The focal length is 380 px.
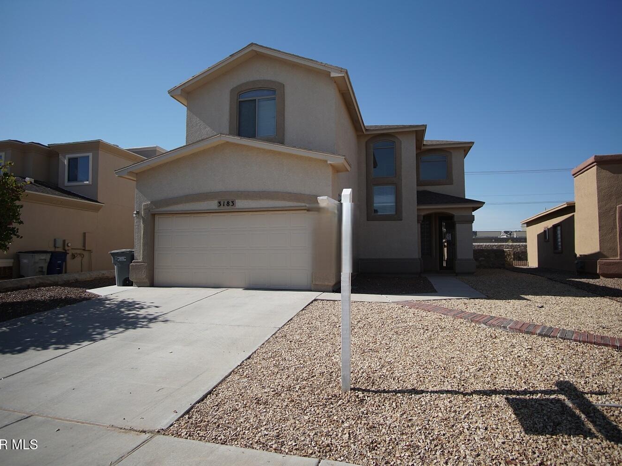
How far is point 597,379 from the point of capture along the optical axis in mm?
4099

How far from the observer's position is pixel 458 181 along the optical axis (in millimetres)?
17902

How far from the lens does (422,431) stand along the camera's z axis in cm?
326

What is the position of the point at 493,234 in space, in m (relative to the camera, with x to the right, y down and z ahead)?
(36.89, 0.21, 76.94)

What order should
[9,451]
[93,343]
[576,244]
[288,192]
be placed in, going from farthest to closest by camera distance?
[576,244], [288,192], [93,343], [9,451]

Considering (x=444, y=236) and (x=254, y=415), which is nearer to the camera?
(x=254, y=415)

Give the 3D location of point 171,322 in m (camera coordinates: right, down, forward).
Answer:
(-2.59, 1.66, 7.05)

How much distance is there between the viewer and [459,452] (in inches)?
117

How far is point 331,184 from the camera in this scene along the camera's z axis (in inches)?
405

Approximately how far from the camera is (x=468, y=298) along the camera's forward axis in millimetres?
9359

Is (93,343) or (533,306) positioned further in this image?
(533,306)

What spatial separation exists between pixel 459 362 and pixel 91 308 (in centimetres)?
766

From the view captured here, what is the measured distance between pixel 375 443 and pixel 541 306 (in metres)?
6.74

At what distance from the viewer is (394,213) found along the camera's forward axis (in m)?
15.3

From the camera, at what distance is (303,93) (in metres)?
12.2

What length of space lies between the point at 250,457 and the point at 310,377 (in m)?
1.46

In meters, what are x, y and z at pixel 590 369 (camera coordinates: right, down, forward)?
(3.20, 1.57, 4.36)

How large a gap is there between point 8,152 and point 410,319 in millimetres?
19536

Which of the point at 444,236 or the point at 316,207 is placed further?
the point at 444,236

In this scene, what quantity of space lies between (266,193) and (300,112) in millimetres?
3394

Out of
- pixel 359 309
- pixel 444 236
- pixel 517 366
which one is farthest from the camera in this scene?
pixel 444 236

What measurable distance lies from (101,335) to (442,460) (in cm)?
563

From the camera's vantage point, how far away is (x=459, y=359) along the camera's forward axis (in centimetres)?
478
